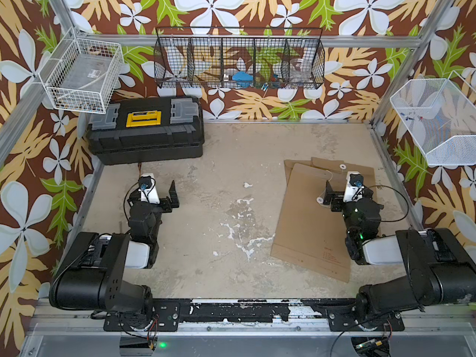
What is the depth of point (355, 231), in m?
0.739
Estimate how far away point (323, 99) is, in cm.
118.5
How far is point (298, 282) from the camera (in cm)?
81.8
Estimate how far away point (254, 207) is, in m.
0.970
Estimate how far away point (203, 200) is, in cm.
98.8
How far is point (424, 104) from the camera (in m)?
0.960
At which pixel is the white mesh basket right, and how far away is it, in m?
(432, 109), 0.905 m
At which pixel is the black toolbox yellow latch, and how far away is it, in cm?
(143, 129), 97.7 cm
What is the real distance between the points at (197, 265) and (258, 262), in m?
0.191
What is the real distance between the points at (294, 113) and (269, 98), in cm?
14.6
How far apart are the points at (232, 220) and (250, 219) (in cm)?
6.2
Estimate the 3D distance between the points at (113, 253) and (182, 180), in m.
0.565
